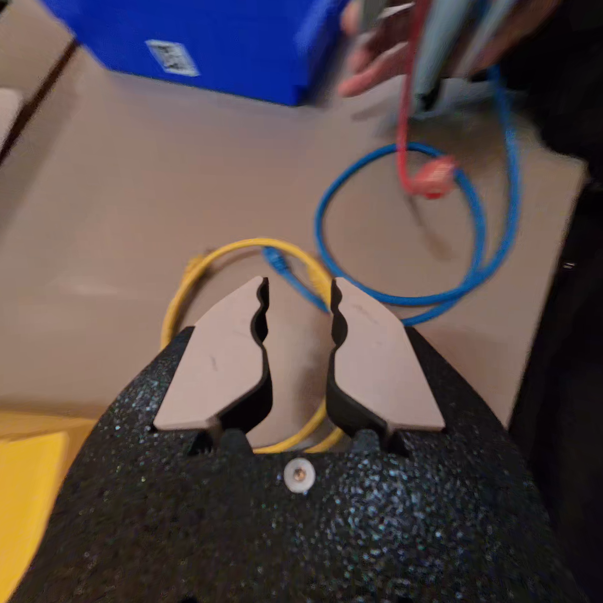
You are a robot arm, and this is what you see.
1. For the blue bin near 228,42 and the surface at 464,43, which is farther from the camera? Tell me briefly.
The blue bin near 228,42.
2. Let me know the depth of the surface at 350,430. Answer in m. Tell me briefly.
About 0.073 metres.
3. Please report the distance between the lens and the loose blue plug near 275,259. Answer in m. Answer in a sentence.
I'd estimate 0.214 metres.
4. In terms of depth, which comes first from the camera: the surface at 364,306 or the surface at 522,421? Tell me briefly.
the surface at 364,306
5. The surface at 326,180 is how far from the camera, in m? Answer in a sentence.
It's 0.238 metres away.
6. Please give distance of the loose blue plug near 275,259 from the blue bin near 228,42. Answer in m. Answer in a sentence.
I get 0.191 metres.
7. I'd like the distance from the camera to the surface at 573,259. Answer in m. Tell me briefly.
Around 0.229 metres.
8. Now find how far the surface at 381,150 is from the surface at 364,306. Answer in m. Answer in a sentence.
It's about 0.195 metres.
